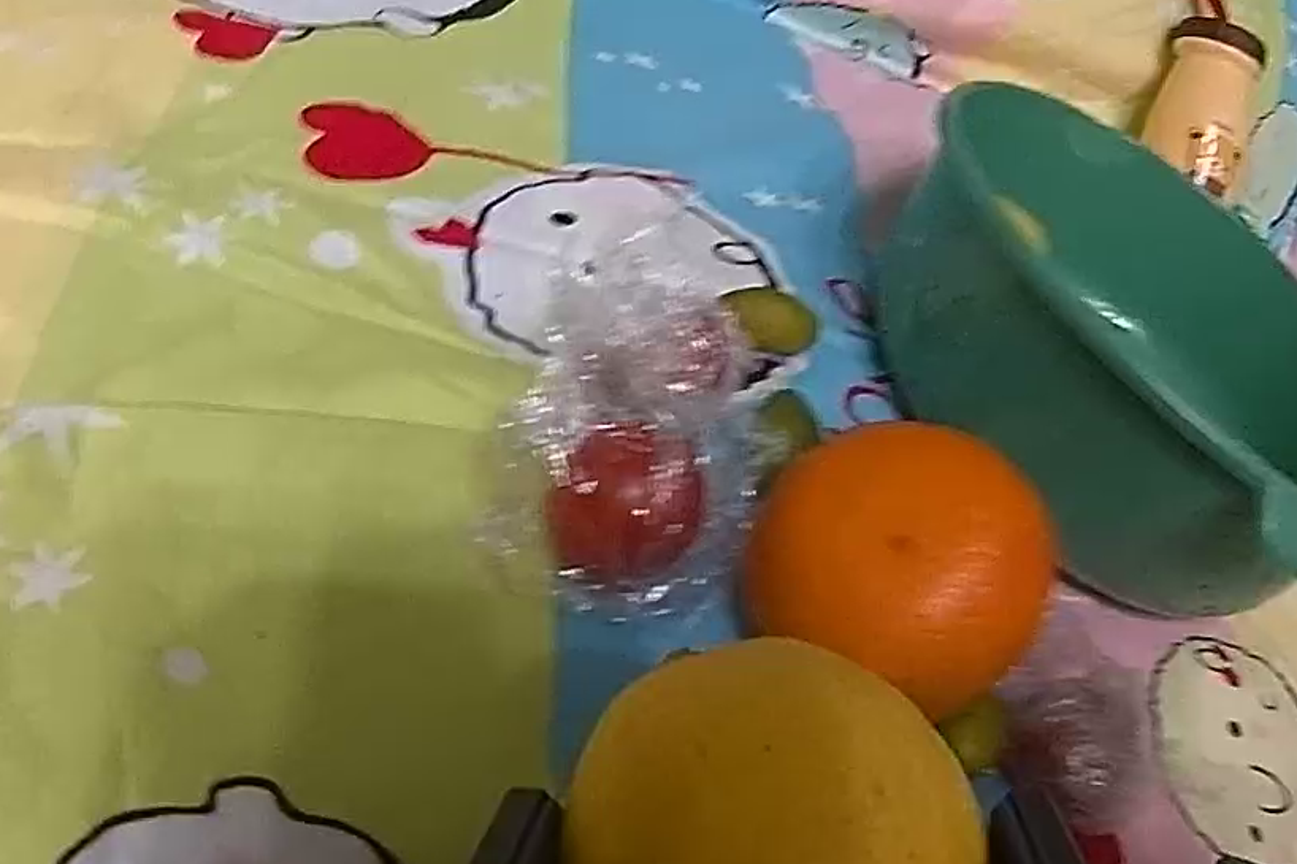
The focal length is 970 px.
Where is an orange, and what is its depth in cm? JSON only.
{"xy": [899, 547], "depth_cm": 18.6}
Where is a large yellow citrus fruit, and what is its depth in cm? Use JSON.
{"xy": [772, 856], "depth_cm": 9.5}
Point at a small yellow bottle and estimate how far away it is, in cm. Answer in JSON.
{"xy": [1209, 87], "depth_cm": 50.7}
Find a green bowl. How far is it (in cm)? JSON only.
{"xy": [1153, 389], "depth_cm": 21.6}
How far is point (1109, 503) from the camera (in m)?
0.246
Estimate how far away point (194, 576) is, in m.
0.152
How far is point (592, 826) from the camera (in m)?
0.104
